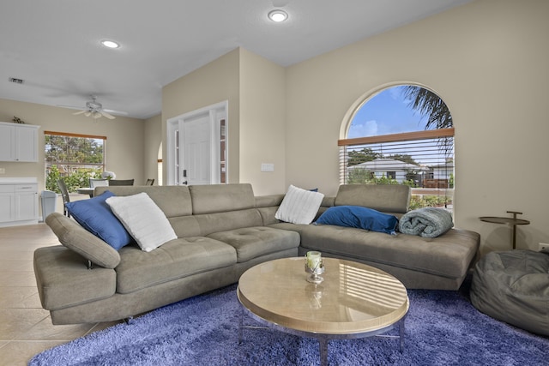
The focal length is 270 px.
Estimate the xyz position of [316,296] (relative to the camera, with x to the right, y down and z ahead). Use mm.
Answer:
(215, 584, 1411)

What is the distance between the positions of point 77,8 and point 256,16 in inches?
74.3

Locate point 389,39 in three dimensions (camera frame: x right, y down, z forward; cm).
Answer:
(145, -181, 343)

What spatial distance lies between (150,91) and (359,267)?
552 centimetres

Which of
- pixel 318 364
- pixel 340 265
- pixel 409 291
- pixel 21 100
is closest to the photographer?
pixel 318 364

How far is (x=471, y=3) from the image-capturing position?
2842mm

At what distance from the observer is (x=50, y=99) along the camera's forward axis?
5957mm

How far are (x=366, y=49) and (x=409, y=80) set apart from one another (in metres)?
0.75

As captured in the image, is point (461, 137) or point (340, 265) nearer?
point (340, 265)

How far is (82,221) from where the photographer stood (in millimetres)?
1946

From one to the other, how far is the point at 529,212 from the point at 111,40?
16.7ft

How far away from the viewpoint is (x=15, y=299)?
2.21 m

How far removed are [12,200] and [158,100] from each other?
356 cm

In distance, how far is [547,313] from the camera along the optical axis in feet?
5.31

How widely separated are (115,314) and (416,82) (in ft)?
12.1

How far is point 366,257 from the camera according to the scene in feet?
8.02

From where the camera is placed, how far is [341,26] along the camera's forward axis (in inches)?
130

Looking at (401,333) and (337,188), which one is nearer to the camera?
(401,333)

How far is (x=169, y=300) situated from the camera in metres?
1.96

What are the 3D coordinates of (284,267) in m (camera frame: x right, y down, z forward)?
(0.07, 0.57, 1.83)

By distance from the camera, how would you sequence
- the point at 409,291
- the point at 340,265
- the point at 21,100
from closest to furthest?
the point at 340,265
the point at 409,291
the point at 21,100

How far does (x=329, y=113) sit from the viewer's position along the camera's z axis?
402 cm

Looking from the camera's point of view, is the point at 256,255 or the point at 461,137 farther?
the point at 461,137
